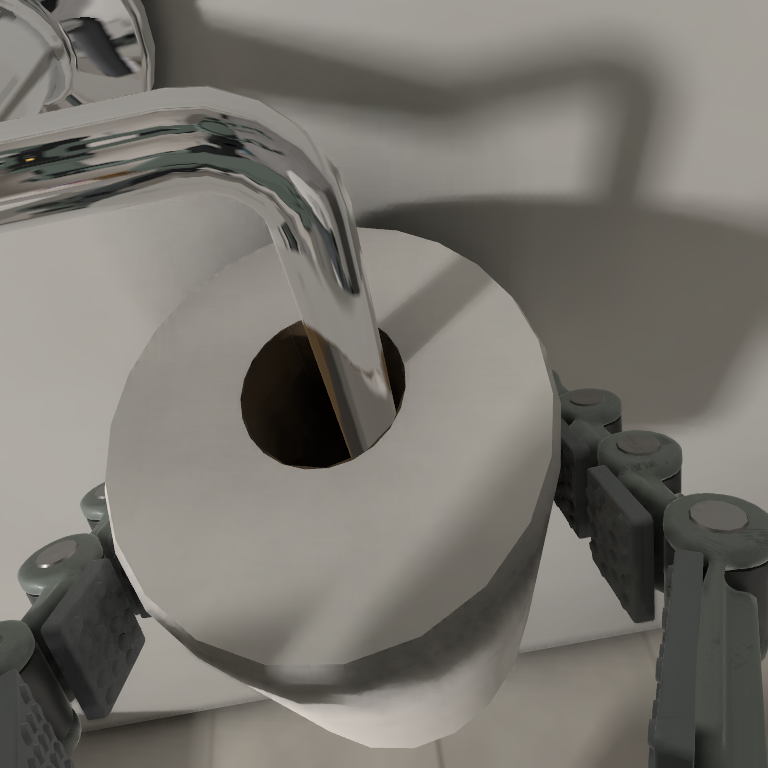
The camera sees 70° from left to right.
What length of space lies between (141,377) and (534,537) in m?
0.09

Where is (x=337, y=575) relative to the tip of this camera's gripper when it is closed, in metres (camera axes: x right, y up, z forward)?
(0.000, -0.010, -0.064)

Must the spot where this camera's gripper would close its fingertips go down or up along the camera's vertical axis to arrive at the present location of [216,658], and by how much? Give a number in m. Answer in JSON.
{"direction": "down", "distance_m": 0.021}

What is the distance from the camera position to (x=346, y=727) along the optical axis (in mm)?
116

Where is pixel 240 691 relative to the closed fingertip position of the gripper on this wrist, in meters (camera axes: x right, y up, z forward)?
(-0.147, -0.310, 0.434)

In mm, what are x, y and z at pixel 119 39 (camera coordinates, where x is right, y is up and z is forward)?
(-54, 70, 111)

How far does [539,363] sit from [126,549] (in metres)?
0.08

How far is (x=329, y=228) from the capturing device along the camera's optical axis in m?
0.08

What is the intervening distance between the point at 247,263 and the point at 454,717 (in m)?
0.12

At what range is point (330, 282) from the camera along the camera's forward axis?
8.3 centimetres

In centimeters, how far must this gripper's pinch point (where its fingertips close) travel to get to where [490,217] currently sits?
8.5

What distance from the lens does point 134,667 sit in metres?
0.47

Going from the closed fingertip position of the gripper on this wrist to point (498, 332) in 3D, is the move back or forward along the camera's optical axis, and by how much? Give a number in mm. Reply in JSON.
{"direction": "back", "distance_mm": 38}

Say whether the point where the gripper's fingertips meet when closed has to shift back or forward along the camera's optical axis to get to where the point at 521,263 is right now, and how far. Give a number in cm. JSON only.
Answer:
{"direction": "forward", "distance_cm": 3.6}

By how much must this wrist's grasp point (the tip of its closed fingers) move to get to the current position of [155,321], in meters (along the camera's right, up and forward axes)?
(-0.070, 0.041, 0.035)

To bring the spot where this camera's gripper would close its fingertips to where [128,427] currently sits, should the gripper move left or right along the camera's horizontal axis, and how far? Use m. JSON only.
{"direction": "left", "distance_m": 0.044}

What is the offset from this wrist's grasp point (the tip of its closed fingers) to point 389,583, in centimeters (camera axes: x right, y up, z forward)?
(0.8, -1.1, -6.6)

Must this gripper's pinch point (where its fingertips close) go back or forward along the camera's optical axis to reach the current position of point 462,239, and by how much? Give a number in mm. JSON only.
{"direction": "forward", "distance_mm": 26}

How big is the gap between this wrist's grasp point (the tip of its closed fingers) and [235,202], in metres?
0.08

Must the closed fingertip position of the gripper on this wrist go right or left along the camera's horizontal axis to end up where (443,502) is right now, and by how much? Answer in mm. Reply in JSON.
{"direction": "right", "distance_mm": 17}
